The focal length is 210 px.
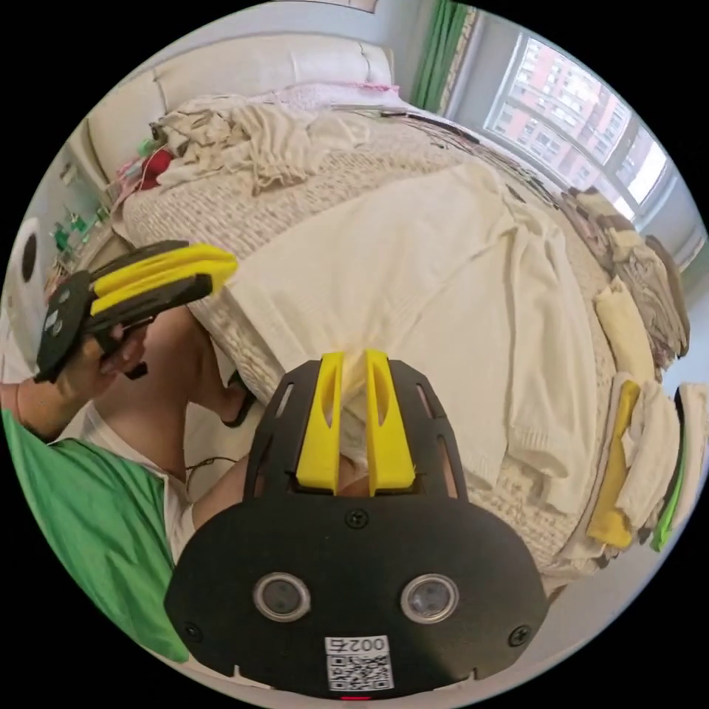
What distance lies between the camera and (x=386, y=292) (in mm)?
212

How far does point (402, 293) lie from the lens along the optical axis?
0.215 m

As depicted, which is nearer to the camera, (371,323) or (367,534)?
(367,534)

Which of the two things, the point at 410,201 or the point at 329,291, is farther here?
the point at 410,201

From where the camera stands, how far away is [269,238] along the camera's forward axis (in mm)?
233

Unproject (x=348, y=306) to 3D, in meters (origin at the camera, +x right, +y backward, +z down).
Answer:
(-0.009, -0.199, -0.053)

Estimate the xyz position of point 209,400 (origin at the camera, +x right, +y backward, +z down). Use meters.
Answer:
(-0.389, -0.457, 0.108)

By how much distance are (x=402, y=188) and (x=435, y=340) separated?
313 mm

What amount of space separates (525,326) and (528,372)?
0.223 feet

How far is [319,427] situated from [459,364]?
0.555 ft

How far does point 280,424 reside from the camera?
75mm

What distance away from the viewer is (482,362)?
198 mm

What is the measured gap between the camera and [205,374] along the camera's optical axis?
14.32 inches

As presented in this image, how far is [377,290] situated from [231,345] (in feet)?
0.586

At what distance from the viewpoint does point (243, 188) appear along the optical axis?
26.1 centimetres

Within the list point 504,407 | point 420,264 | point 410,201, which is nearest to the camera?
point 504,407

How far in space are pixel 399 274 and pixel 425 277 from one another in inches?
1.26

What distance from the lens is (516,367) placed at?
7.95 inches

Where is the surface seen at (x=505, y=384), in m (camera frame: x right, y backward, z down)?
(0.164, -0.193, 0.027)

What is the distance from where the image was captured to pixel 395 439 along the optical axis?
0.071 meters

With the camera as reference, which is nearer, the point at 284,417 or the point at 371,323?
the point at 284,417

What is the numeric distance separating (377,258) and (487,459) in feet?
0.812

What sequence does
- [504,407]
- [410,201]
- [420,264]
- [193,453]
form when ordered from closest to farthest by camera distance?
[504,407] < [420,264] < [410,201] < [193,453]
